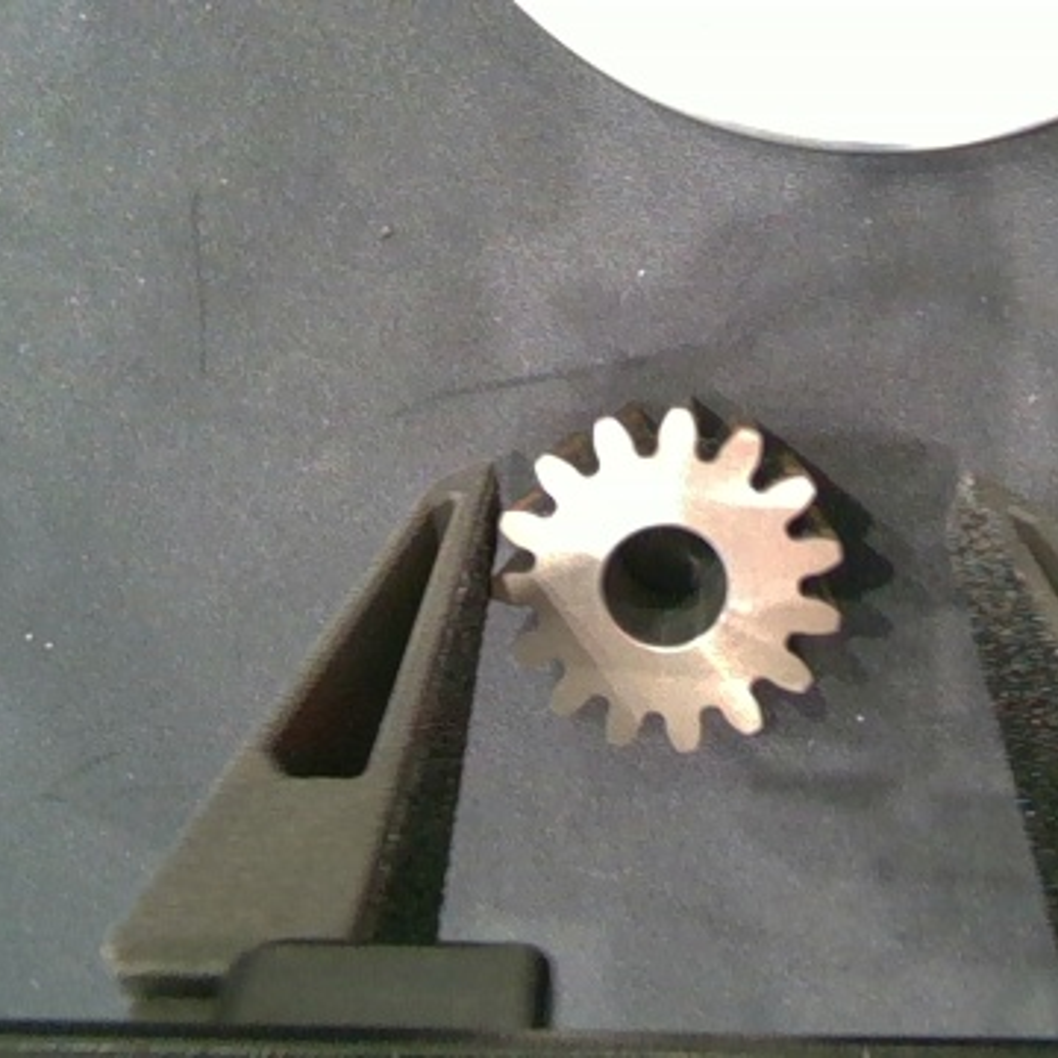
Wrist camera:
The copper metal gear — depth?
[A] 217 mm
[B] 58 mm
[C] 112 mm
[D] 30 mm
[C]
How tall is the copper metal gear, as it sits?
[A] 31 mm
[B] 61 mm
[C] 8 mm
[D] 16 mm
[A]
